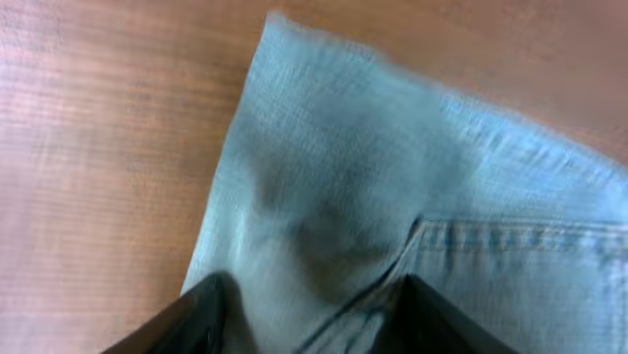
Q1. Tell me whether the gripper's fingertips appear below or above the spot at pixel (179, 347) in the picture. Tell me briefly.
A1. The gripper's fingertips appear above the spot at pixel (179, 347) in the picture.

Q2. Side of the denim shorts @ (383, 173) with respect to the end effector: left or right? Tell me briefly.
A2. My answer: right.

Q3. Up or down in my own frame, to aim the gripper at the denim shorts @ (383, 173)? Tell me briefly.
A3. You'd move up.

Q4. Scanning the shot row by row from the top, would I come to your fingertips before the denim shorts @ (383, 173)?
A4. No.

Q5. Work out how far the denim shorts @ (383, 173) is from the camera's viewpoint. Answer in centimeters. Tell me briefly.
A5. Estimated at 10.8 centimetres.

